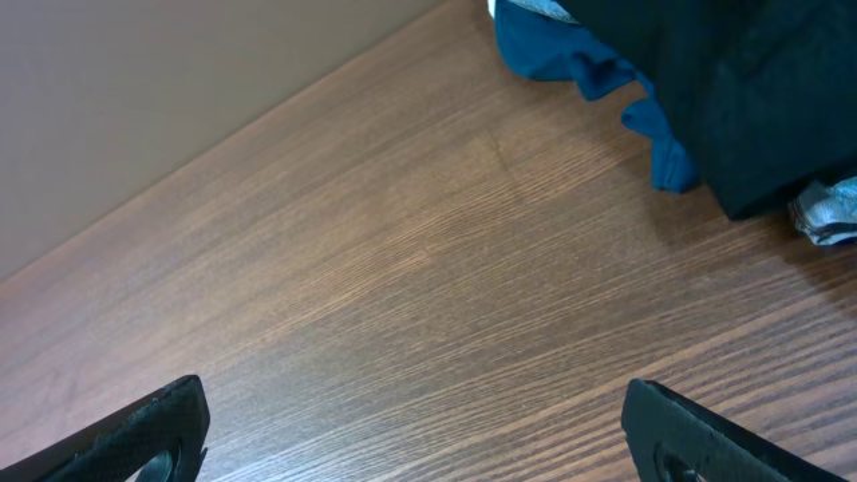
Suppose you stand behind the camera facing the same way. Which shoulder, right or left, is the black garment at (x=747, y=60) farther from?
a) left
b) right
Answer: a
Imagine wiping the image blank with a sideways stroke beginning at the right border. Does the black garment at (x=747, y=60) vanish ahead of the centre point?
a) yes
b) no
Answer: a
